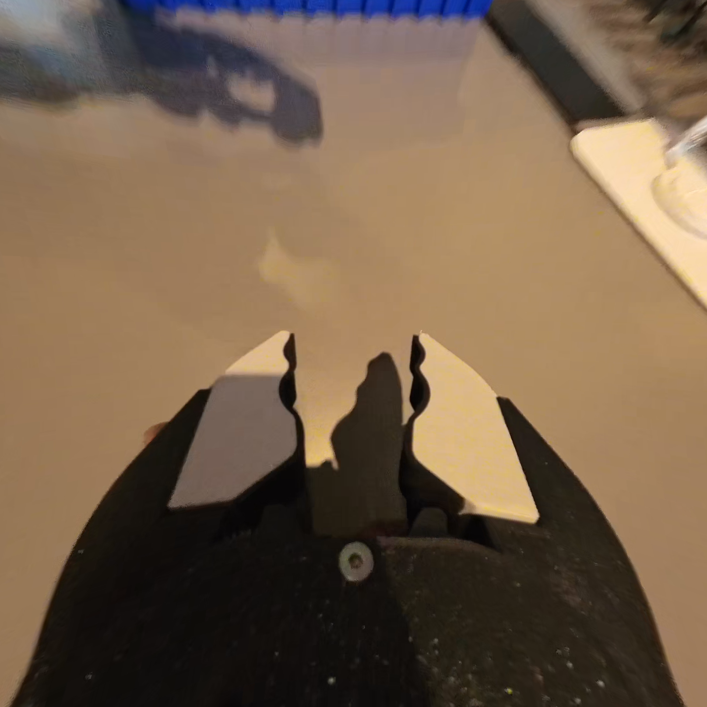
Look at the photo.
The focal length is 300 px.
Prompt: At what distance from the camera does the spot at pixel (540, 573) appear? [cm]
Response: About 5.3 cm from the camera.

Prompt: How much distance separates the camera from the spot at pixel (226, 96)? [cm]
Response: Depth: 23.8 cm.

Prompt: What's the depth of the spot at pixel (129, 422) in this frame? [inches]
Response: 5.7 in, roughly.

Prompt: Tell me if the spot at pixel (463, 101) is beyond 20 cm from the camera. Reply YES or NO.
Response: YES

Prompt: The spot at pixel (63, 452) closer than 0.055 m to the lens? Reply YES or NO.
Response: NO

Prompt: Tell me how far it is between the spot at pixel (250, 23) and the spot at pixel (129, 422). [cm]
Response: They're about 36.8 cm apart.

